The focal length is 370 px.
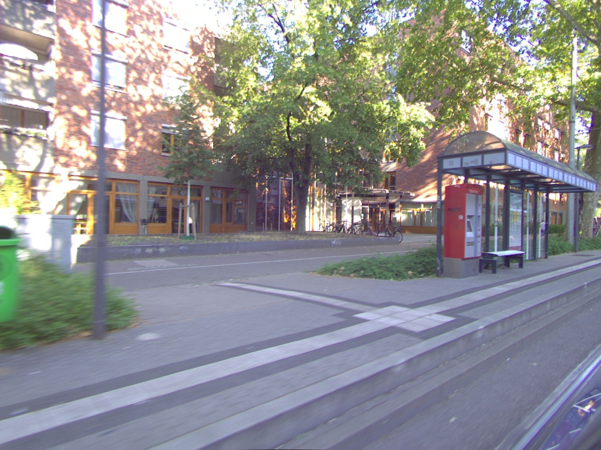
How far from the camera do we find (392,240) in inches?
819

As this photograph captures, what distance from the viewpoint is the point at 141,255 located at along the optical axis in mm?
11454

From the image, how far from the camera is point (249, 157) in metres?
19.1

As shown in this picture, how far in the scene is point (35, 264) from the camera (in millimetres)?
5447

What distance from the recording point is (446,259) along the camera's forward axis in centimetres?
830

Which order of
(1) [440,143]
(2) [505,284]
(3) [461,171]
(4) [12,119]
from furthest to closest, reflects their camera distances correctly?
(1) [440,143] → (4) [12,119] → (3) [461,171] → (2) [505,284]

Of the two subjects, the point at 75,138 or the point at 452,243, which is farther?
the point at 75,138

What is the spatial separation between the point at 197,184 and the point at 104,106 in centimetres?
2011

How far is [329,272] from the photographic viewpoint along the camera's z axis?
9005mm

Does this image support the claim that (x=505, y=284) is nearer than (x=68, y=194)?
Yes

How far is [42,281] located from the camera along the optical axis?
16.1 ft

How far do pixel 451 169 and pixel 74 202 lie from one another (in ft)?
59.5

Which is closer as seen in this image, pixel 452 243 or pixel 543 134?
pixel 452 243

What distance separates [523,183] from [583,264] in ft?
8.83

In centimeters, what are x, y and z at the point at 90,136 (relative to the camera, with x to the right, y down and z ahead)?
(-1088, -441, 1886)

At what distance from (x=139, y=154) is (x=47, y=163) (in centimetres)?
445

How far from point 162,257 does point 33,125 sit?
13327 mm

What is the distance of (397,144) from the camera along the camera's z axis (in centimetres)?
2158

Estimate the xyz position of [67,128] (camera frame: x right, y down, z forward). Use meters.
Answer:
(-11.59, -4.63, 18.03)

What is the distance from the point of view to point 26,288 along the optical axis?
4297 mm

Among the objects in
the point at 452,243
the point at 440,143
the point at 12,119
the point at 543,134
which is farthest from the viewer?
the point at 543,134

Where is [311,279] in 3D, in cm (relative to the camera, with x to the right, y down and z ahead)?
(23, 109, 784)

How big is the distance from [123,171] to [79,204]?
5.23m
